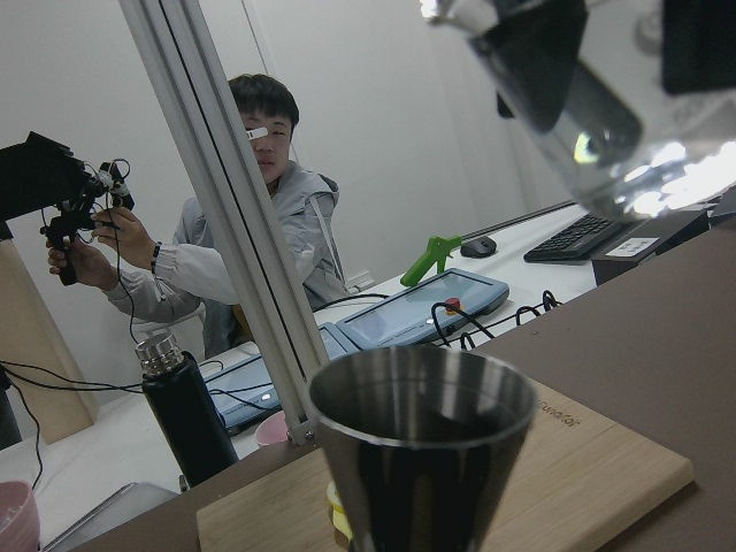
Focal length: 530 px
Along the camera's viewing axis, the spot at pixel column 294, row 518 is 43.3 cm out.
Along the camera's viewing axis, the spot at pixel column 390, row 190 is 266.9 cm out.
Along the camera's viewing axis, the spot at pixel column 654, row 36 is 7.9 cm out.
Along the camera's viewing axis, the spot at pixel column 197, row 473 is 68.5 cm out.
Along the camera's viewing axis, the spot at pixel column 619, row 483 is 36.4 cm out.
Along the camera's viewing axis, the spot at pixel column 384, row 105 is 258.2 cm out.
